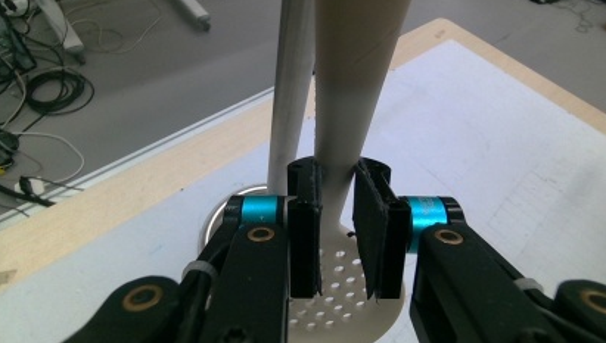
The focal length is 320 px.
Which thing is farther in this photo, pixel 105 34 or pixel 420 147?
pixel 105 34

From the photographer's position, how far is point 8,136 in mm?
1082

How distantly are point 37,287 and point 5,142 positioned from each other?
1096 millimetres

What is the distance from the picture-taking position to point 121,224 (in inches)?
13.11

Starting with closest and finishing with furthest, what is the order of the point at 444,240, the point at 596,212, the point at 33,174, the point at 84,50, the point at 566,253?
the point at 444,240
the point at 566,253
the point at 596,212
the point at 33,174
the point at 84,50

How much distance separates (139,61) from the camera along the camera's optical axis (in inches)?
56.08

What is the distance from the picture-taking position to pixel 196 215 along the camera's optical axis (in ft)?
1.148

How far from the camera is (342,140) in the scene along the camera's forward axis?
0.095 m

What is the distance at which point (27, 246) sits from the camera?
0.325m

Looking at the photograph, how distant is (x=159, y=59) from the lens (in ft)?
4.751

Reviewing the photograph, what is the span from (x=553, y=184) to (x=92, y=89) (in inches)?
59.87

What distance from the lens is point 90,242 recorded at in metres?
0.319

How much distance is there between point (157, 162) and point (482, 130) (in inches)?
18.69

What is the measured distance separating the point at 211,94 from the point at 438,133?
111.2cm

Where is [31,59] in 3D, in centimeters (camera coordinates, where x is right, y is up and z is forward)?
(-108.8, 45.0, 127.9)

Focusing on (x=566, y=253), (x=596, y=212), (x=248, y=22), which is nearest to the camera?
(x=566, y=253)

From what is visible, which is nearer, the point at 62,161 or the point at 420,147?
the point at 420,147

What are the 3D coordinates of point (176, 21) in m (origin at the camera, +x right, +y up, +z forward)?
(-0.645, 0.766, 1.619)

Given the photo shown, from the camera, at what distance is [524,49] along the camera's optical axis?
1.970 meters

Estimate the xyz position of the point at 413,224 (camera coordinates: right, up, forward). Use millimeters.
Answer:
(28, -13, 80)

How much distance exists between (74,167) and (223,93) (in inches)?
24.36

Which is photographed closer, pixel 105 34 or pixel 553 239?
pixel 553 239

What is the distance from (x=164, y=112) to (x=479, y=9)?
2193 mm
